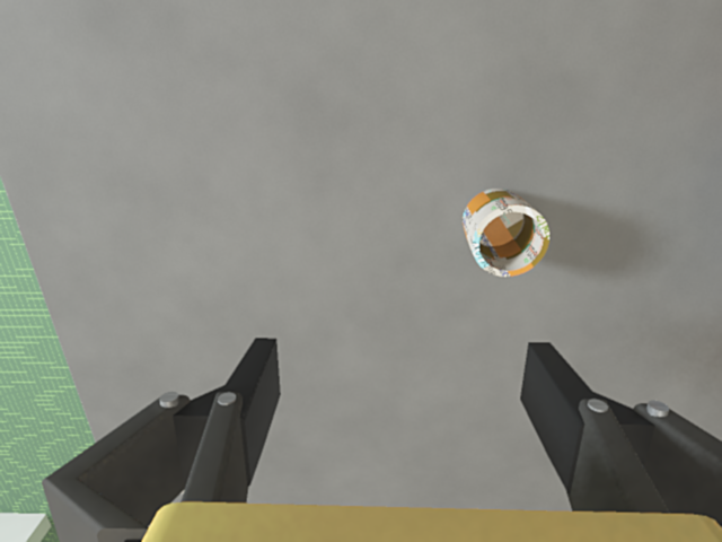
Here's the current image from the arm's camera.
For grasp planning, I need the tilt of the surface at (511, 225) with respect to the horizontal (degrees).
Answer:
0 deg
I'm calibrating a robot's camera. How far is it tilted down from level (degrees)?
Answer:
65 deg
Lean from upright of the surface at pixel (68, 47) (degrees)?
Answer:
90 deg
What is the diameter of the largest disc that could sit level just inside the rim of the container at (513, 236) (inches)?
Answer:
1 in
